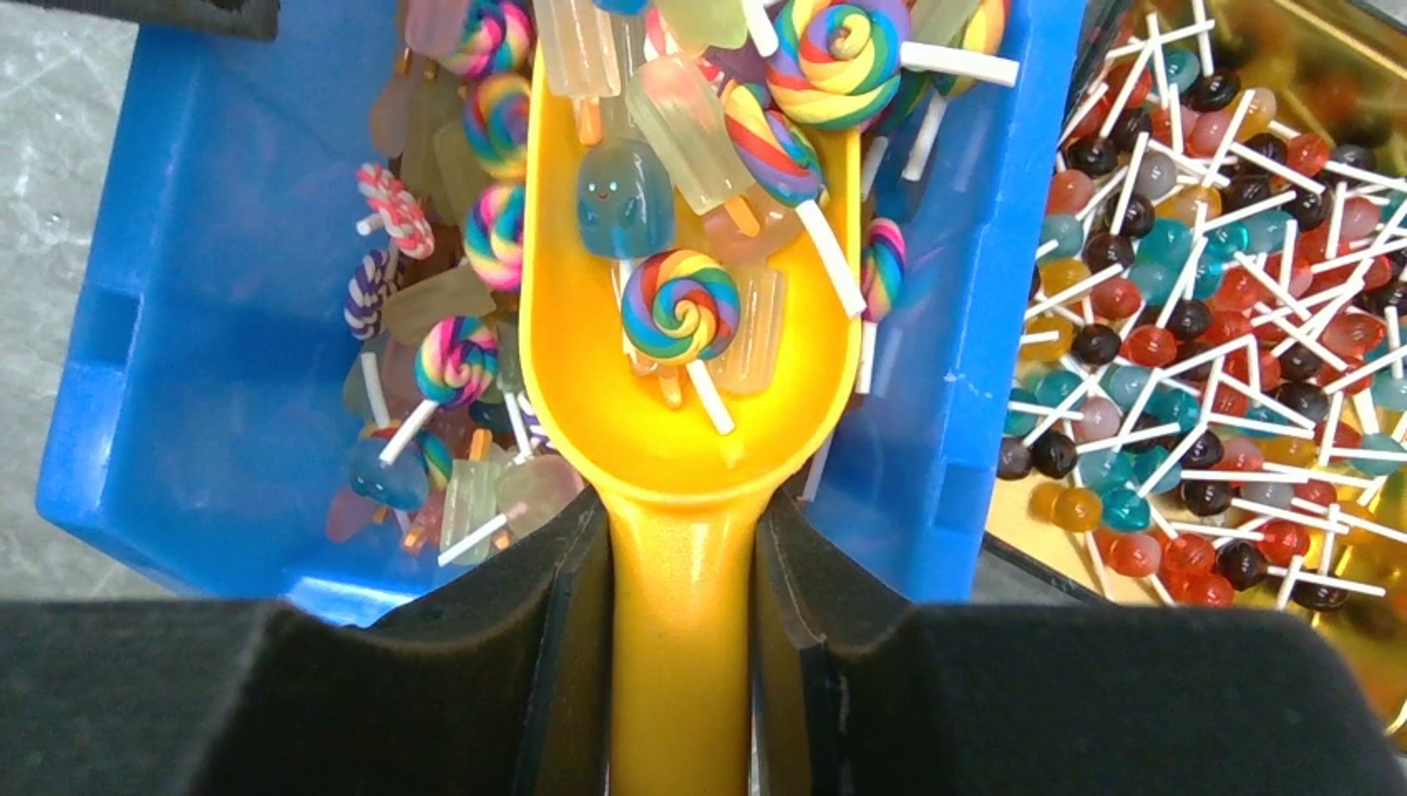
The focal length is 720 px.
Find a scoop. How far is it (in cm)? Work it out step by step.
Position in the image: (686, 481)
Edges: (551, 436), (825, 436)
Size in pixels = 825 − 551 = 274 px
Actual size ≈ 4.5 cm
Depth = focal length × actual size ÷ size in pixels = 720 × 4.5 ÷ 274 = 11.8 cm
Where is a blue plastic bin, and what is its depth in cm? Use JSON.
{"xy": [203, 430], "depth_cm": 13.3}
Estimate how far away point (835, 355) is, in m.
0.125
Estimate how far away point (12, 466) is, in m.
0.219
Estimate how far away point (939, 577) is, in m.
0.121
